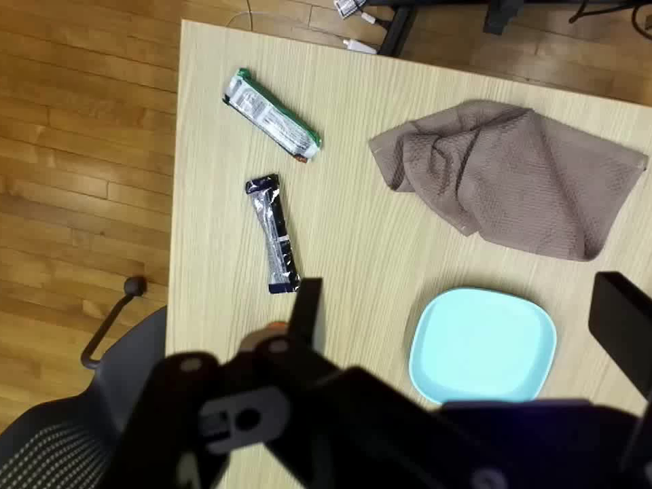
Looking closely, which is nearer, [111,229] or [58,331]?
[111,229]

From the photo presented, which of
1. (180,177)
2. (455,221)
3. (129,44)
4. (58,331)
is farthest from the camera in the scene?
(58,331)

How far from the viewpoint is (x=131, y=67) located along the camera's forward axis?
4.557 ft

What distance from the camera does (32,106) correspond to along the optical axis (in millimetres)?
1482

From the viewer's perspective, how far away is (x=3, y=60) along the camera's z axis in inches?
57.06

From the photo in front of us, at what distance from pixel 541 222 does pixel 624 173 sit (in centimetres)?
11.7

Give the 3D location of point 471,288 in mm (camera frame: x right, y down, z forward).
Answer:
(196, 60, 656)

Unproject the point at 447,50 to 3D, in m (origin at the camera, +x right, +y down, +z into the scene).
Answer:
(0.315, -0.500, 1.251)

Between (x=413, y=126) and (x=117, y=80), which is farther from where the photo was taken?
(x=117, y=80)

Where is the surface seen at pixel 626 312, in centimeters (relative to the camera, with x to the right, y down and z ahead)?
(8.3, 1.9, 13.1)

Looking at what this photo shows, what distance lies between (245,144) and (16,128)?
1.191 meters

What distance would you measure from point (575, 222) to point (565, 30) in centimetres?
84.7

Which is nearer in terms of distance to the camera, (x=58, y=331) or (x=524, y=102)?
(x=524, y=102)

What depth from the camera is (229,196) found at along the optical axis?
0.677m

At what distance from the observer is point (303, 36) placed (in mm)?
1285

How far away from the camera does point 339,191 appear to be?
2.127 feet

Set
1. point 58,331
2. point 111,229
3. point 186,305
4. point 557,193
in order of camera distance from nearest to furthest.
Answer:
point 557,193, point 186,305, point 111,229, point 58,331

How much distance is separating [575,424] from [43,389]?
6.815 ft

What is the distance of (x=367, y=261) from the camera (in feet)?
2.212

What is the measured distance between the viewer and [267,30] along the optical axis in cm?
129.7

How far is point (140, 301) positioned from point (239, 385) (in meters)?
1.639

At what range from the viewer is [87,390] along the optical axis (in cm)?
112.7

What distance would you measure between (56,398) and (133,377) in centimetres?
93.1
